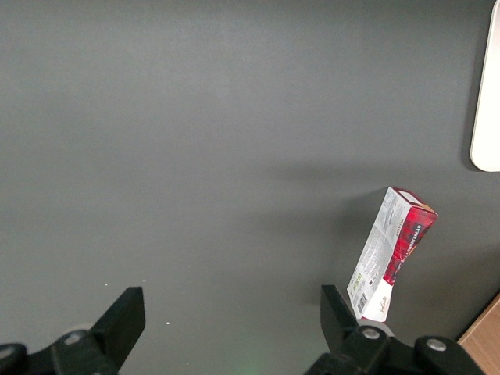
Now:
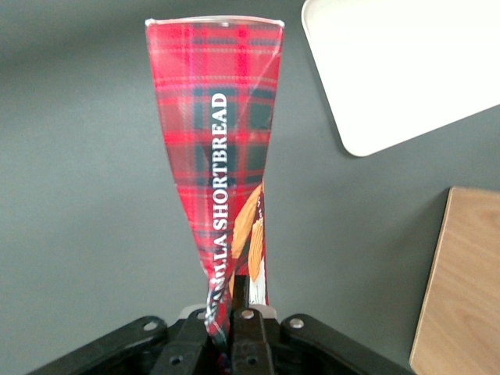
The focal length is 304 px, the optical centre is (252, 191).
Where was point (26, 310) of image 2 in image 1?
[102, 206]
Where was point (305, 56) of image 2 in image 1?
[478, 49]
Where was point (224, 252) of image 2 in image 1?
moved
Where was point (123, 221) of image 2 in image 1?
[224, 154]
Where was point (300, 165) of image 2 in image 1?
[418, 159]
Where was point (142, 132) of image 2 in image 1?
[278, 71]
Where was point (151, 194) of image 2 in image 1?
[262, 137]
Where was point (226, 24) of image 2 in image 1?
moved
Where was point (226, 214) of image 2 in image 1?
moved
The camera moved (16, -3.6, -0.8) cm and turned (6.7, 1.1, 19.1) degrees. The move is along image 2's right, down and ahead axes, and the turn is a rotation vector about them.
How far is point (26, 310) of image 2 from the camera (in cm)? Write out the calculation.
Same point in image 1: (102, 206)
Lens distortion: small
With the camera's turn undone = (102, 206) rotated by (-6.7, -1.1, -19.1) degrees = (111, 293)
Shift in x = 111 - 26 = 85 px
Pixels from centre = 111 - 252 = -141 px
Depth = (focal length * move right - pixels from centre * move ahead) / shift = (304 * 16 - (-141) * (-0.8)) / 85 = (4864 - 112.8) / 85 = 4751.2 / 85 = 55.9 cm
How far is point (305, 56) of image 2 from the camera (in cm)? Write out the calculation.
Same point in image 1: (478, 49)
Lens distortion: small
With the camera's turn undone = (478, 49) rotated by (-6.7, -1.1, -19.1) degrees = (408, 32)
Shift in x = 408 - 305 = 103 px
Pixels from centre = 408 - 252 = 156 px
Depth = (focal length * move right - pixels from centre * move ahead) / shift = (304 * 16 - 156 * (-0.8)) / 103 = (4864 - (-124.8)) / 103 = 4988.8 / 103 = 48.4 cm
